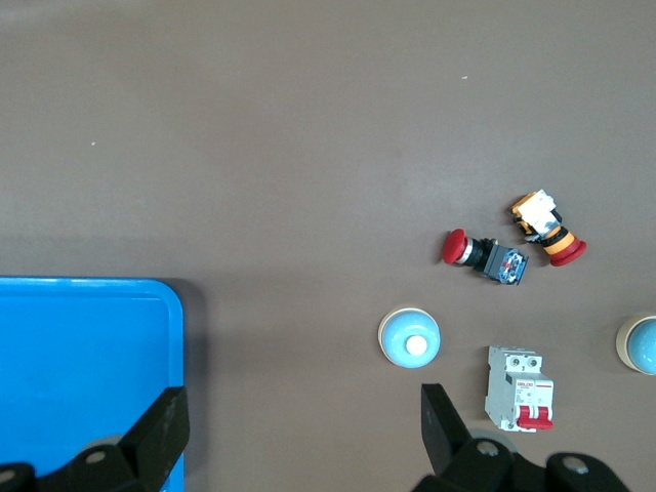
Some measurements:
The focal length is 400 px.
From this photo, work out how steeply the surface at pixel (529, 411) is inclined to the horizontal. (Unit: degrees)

10 deg

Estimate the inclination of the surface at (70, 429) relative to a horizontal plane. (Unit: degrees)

1 deg

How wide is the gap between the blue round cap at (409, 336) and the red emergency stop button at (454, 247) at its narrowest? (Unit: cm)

6 centimetres

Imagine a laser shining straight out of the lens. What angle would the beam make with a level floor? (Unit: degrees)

88 deg

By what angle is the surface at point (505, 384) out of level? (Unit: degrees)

89 deg

